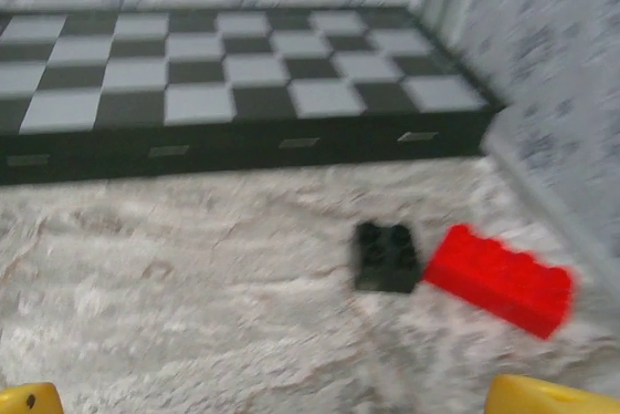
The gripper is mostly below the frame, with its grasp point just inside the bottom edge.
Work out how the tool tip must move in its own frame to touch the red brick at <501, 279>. Right: 11.0 cm / down: 3.4 cm / forward: 10.7 cm
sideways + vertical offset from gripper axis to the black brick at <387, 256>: Right: 5.8 cm / down: 2.9 cm
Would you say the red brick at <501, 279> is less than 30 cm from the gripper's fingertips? Yes
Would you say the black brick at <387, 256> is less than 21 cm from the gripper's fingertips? Yes
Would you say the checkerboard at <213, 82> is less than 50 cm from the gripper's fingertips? Yes
